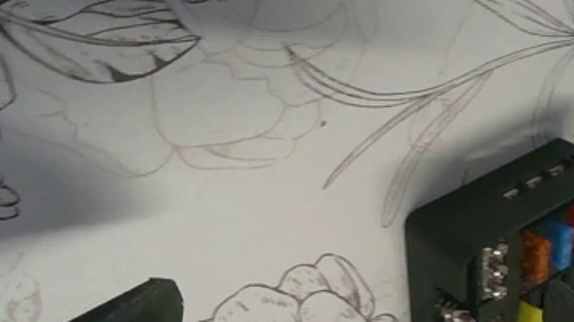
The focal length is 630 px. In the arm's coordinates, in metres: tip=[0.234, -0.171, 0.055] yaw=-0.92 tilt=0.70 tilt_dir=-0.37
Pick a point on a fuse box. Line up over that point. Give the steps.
Fuse box: pixel (486, 247)
Spot straight below the gripper: (245, 205)
Gap right in the image ≈ 0.070 m
Gap up in the image ≈ -0.025 m
Image right, in the arm's axes = (cos(yaw), sin(yaw)) = (cos(-0.92), sin(-0.92)) = (0.606, -0.796)
Image up, in the arm's axes = (-sin(yaw), cos(yaw)) = (0.796, 0.606)
Move = gap right × image right + gap up × image up = 0.070 × (0.606, -0.796) + (-0.025) × (0.796, 0.606) = (0.023, -0.071) m
Target = tip + move = (0.234, -0.171) + (0.023, -0.071) = (0.257, -0.242) m
Distance to move = √(0.023² + (-0.071)²) = 0.075 m
Lined up already (within 0.02 m)? 0.075 ≥ 0.02, so no
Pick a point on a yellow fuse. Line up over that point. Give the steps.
Yellow fuse: pixel (529, 317)
Spot straight below the gripper: (245, 205)
Gap right in the image ≈ 0.104 m
Gap up in the image ≈ -0.073 m
Image right, in the arm's axes = (cos(yaw), sin(yaw)) = (cos(-0.92), sin(-0.92)) = (0.606, -0.796)
Image up, in the arm's axes = (-sin(yaw), cos(yaw)) = (0.796, 0.606)
Move = gap right × image right + gap up × image up = 0.104 × (0.606, -0.796) + (-0.073) × (0.796, 0.606) = (0.005, -0.127) m
Target = tip + move = (0.234, -0.171) + (0.005, -0.127) = (0.239, -0.298) m
Distance to move = √(0.005² + (-0.127)²) = 0.127 m
Lined up already (within 0.02 m)? 0.127 ≥ 0.02, so no
